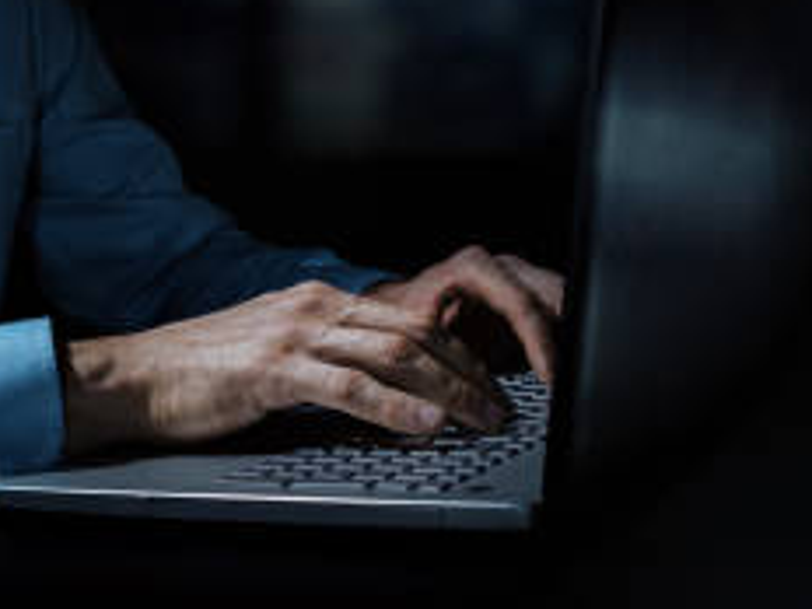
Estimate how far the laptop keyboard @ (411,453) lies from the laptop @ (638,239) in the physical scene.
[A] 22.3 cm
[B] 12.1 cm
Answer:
B
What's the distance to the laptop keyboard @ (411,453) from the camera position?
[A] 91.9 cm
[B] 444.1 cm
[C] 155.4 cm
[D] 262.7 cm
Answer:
A
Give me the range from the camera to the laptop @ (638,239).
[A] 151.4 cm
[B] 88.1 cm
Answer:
B
